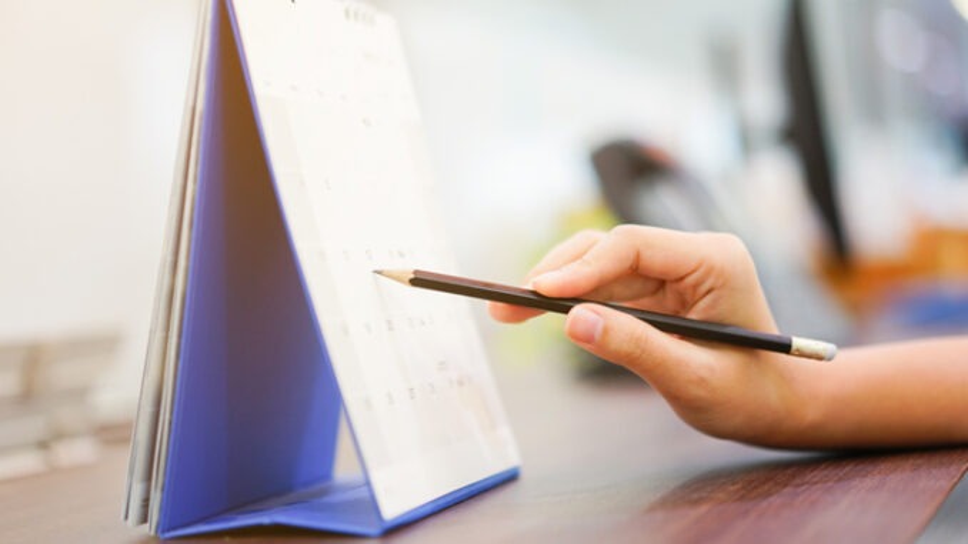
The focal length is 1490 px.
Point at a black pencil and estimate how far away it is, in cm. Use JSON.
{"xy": [648, 317], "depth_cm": 56.7}
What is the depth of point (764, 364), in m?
0.595
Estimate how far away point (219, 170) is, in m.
0.559
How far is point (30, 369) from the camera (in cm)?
77.8
